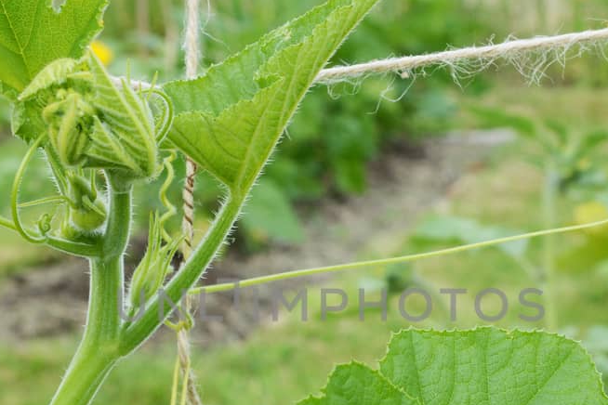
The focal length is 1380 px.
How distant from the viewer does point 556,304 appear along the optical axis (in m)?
3.07

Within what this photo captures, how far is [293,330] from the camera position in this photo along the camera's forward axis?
124 inches

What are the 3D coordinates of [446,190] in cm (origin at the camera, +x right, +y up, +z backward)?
(45, 4, -437)

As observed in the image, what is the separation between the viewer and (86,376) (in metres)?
0.70

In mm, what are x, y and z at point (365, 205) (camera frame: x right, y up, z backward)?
(191, -11, -4246)

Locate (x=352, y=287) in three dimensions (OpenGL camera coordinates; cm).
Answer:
(9, -15, -250)

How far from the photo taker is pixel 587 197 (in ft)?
6.97

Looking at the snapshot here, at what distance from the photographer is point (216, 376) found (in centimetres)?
289

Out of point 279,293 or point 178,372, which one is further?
point 279,293

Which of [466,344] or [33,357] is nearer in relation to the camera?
[466,344]

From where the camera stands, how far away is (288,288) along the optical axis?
322 cm

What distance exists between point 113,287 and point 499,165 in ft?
12.9

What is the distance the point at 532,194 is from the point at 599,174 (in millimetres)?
2110

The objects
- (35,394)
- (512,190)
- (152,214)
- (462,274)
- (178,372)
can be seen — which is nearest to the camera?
(152,214)

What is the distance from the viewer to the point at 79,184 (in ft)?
2.10

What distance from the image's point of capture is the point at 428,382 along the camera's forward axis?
0.68 meters

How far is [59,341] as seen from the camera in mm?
3112

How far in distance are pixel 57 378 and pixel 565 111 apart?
272 cm

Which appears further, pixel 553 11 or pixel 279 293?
pixel 553 11

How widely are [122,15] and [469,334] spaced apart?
5.13 metres

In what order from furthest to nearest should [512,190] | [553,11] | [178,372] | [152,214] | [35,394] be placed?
1. [553,11]
2. [512,190]
3. [35,394]
4. [178,372]
5. [152,214]

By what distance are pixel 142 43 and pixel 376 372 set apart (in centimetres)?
370

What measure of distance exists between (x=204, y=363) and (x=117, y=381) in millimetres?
225
